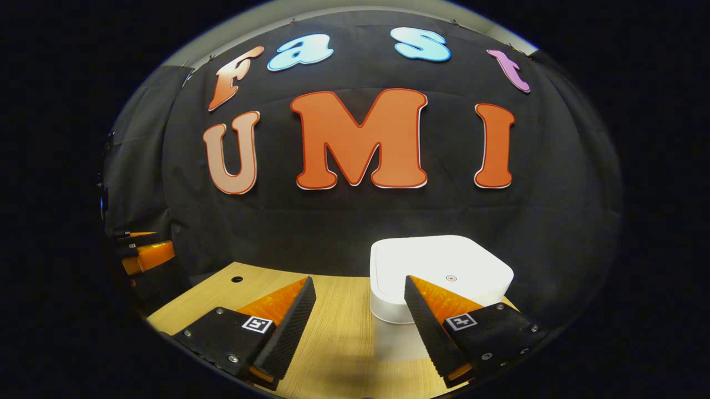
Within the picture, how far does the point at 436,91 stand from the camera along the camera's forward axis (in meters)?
0.337

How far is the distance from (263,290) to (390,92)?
0.803 m

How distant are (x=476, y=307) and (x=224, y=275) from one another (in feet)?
2.824

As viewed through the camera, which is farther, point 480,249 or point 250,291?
point 250,291

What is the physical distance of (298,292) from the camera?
0.374 ft

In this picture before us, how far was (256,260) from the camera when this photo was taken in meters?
0.638

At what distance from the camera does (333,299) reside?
480 millimetres

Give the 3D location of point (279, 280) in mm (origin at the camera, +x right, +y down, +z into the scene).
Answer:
(-297, 334, 582)

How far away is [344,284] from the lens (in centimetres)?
56.5

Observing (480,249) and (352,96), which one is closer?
(480,249)

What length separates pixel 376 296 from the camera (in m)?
0.166

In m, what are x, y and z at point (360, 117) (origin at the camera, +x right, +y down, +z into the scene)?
(0.010, -0.236, 0.380)

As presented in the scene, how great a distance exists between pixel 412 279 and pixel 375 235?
0.386 m

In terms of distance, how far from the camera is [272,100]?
0.359 metres

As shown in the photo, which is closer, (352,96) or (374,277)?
(374,277)

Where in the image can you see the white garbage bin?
(438, 277)

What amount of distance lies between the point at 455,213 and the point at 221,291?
34.72 inches

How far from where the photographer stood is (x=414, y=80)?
0.331m
